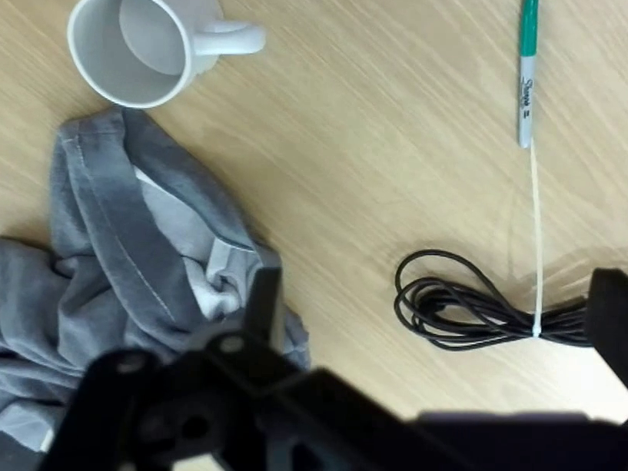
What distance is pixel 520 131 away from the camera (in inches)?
20.36

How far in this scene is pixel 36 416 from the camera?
67.8 centimetres

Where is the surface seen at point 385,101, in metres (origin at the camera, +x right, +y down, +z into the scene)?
(0.066, -0.123, 0.515)

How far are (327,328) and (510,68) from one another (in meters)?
0.337

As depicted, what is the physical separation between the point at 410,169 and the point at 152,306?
11.36 inches

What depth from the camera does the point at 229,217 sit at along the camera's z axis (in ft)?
1.775

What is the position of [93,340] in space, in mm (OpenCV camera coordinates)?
(-218, 104, 565)

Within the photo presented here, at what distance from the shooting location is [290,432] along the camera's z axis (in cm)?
9.1

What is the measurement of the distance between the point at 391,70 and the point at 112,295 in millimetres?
344

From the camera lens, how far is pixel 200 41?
403 mm

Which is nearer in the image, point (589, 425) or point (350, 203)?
point (589, 425)

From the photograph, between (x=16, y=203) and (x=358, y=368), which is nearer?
(x=16, y=203)

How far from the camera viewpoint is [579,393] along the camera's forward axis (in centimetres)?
67.3

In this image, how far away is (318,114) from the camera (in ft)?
1.720

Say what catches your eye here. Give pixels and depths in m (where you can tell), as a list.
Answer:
- white mug (154, 39): 0.490 m
- round table (353, 140): 0.535 m
- grey cloth (115, 255): 0.555 m
- black cable coil (504, 323)
- green pen (528, 71): 0.487 m
- white tie (536, 231)

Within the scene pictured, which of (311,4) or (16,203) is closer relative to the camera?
(311,4)

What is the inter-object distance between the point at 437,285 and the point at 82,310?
1.177 ft

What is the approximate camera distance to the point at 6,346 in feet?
2.046
